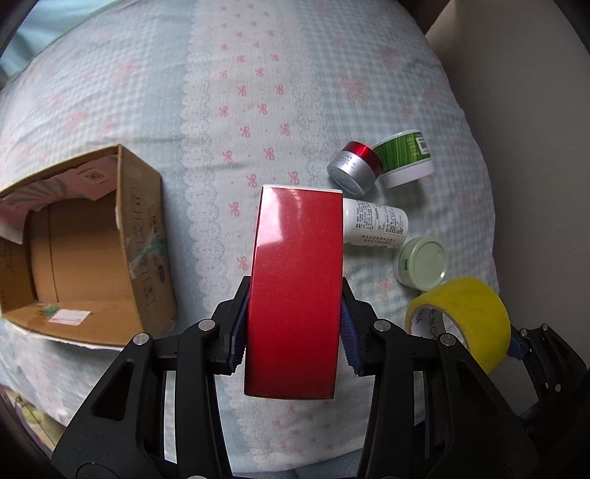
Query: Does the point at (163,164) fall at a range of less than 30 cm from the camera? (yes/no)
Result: yes
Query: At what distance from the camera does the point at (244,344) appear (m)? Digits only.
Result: 0.083
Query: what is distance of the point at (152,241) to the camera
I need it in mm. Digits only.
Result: 191
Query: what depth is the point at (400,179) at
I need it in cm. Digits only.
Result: 23.2
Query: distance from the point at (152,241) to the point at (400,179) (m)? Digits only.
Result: 0.270
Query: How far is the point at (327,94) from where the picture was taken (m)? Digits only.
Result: 0.269
